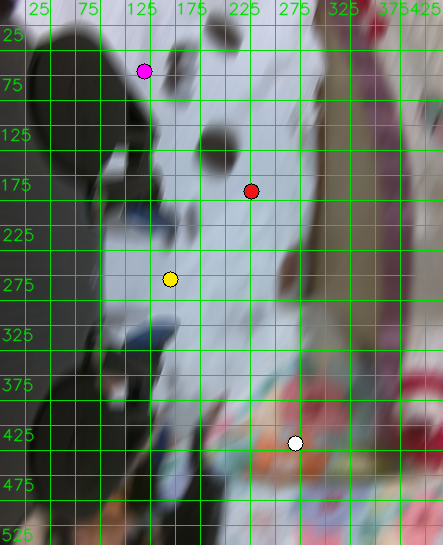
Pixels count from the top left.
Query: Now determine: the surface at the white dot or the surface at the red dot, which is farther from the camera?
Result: The surface at the white dot
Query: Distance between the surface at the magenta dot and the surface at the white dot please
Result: Roughly 64.3 cm
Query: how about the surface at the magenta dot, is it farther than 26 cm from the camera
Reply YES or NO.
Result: NO
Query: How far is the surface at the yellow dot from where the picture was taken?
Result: Roughly 22.8 cm
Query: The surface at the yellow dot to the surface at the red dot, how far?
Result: Roughly 13.0 cm
